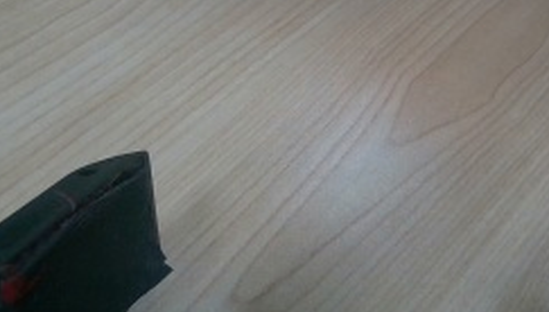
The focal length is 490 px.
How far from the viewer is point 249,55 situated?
164mm

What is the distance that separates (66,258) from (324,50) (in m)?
0.112

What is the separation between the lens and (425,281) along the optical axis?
11.2 cm

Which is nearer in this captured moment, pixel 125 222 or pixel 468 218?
pixel 125 222

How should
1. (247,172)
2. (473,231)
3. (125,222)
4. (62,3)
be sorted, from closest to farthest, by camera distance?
(125,222), (473,231), (247,172), (62,3)

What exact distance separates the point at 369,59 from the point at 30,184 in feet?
0.346

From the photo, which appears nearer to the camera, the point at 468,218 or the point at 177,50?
the point at 468,218

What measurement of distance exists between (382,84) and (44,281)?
10.9cm

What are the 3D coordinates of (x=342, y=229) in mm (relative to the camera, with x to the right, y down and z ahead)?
(17, 19, 123)

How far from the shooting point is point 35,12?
19.5 centimetres

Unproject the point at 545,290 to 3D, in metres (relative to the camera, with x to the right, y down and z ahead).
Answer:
(0.062, 0.031, 0.105)

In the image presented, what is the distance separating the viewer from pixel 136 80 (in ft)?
0.545

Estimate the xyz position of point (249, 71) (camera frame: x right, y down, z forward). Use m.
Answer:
(-0.007, -0.027, 0.160)

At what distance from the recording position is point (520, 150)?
0.126 meters

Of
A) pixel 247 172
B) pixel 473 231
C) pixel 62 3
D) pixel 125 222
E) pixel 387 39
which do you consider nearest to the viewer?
pixel 125 222

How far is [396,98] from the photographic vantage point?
0.471ft

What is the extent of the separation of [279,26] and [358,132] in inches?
2.10

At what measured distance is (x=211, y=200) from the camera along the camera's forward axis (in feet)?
0.443

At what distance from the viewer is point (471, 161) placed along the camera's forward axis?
0.417 ft

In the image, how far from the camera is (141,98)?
161mm

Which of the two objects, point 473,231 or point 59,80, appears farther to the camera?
point 59,80

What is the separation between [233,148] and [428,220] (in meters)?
0.058

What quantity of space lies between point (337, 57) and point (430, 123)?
3.9 centimetres
